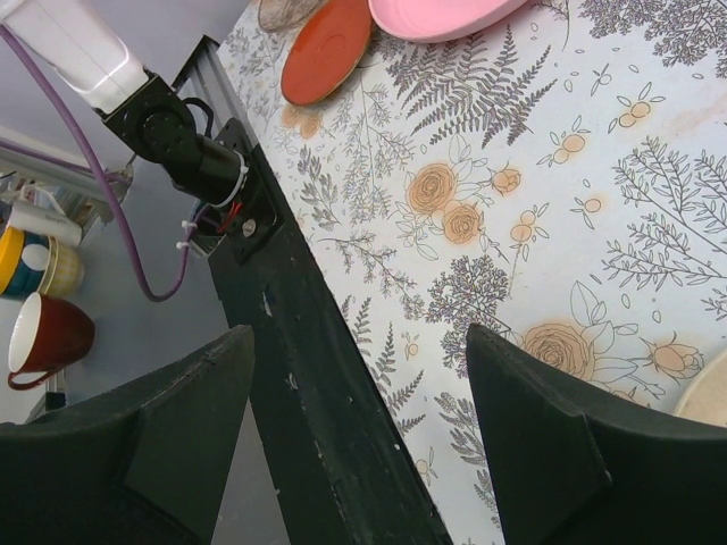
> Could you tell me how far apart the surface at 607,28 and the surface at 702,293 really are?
approximately 172 mm
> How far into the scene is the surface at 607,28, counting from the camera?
approximately 269 mm
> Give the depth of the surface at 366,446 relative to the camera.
approximately 304 mm
